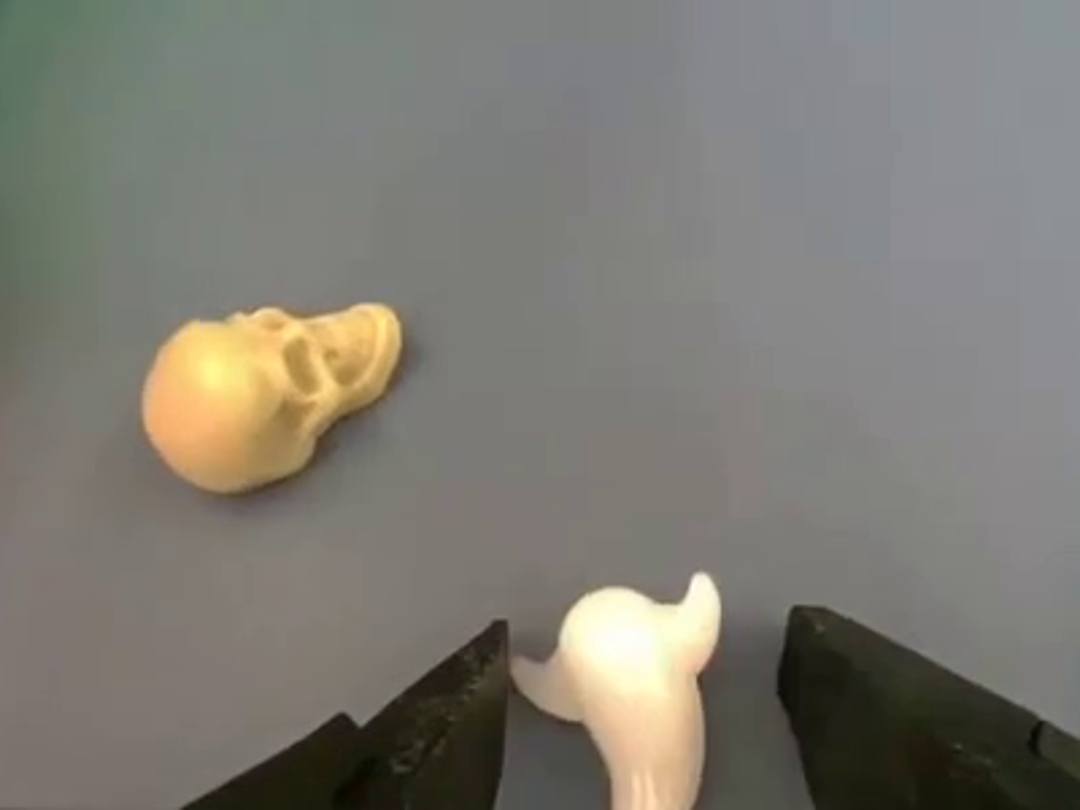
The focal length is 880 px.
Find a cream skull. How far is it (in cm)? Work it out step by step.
Location: (265, 398)
Edge pixels: (141, 406), (383, 393)
Size in pixels = √((383 - 141)² + (406 - 393)²) = 242 px
True size ≈ 3.1 cm
Depth = focal length · true size / size in pixels = 880 · 3.1 / 242 = 11.3 cm
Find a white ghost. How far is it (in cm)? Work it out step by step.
Location: (633, 727)
Edge pixels: (597, 592), (693, 806)
Size in pixels = √((693 - 597)² + (806 - 592)²) = 235 px
True size ≈ 2.8 cm
Depth = focal length · true size / size in pixels = 880 · 2.8 / 235 = 10.5 cm
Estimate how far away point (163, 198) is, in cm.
14.3
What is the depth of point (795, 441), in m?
0.13
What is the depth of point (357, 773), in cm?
6.4
